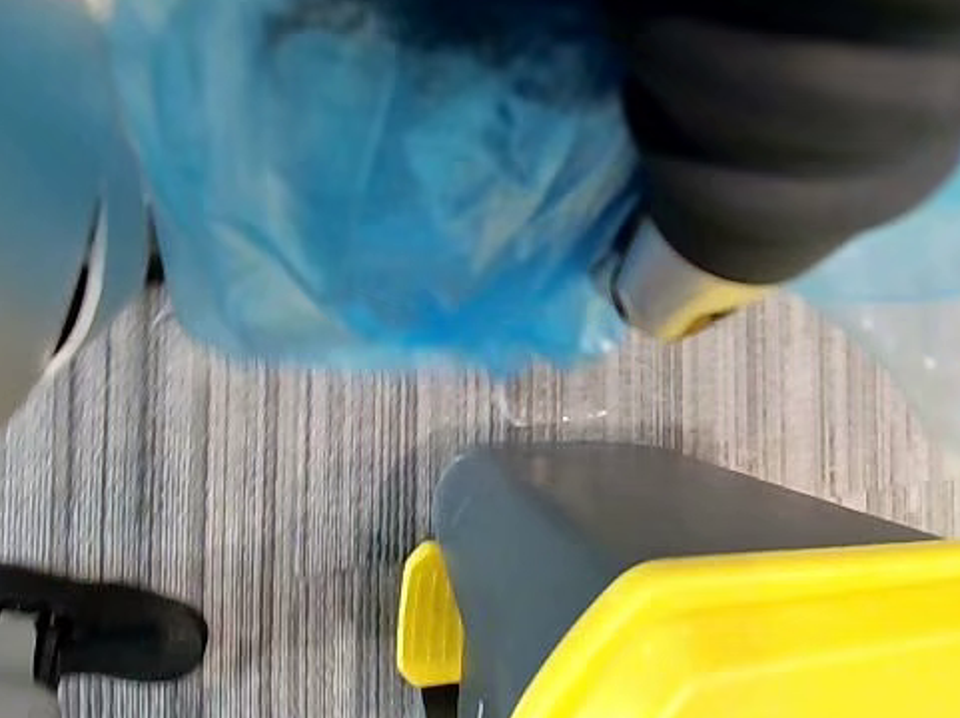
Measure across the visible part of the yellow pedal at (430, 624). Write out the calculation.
True size ≈ 12.1 cm
Edge pixels: (430, 541), (430, 687)
Size in pixels = 687 - 541 = 146 px
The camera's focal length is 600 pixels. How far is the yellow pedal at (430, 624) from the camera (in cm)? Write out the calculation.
Depth = focal length · true size / size in pixels = 600 · 12.1 / 146 = 49.7 cm
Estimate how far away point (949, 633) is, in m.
0.239
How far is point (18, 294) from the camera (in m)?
0.096
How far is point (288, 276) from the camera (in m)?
0.108
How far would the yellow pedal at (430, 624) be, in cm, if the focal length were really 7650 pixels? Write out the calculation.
Depth = focal length · true size / size in pixels = 7650 · 12.1 / 146 = 634.0 cm
